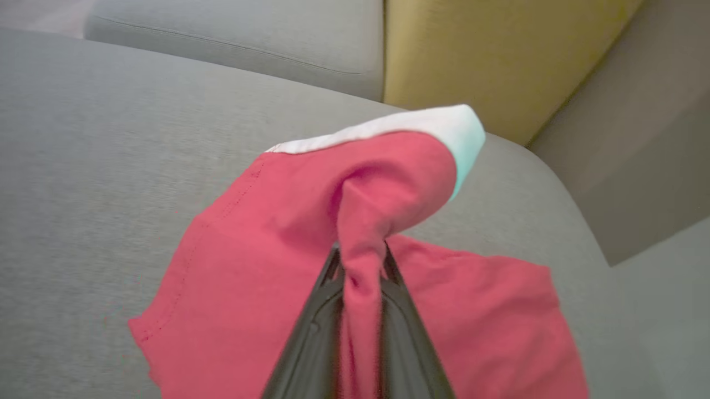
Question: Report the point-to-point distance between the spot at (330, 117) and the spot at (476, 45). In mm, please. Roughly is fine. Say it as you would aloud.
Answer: Two hundred fifty-five millimetres

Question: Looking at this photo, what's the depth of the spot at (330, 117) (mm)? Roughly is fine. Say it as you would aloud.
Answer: Three hundred fifty-seven millimetres

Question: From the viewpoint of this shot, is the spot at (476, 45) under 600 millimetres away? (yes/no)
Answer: Yes

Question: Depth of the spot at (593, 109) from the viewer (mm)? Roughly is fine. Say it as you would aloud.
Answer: Four hundred forty-one millimetres

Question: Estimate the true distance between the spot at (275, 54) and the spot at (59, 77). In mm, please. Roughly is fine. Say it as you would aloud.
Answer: Three hundred thirty millimetres

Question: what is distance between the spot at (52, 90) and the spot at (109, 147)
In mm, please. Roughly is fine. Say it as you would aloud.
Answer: One hundred forty millimetres

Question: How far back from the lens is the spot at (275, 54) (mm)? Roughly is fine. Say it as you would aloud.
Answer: Five hundred twenty millimetres

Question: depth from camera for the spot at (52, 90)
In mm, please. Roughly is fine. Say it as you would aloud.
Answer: Two hundred eighty-nine millimetres

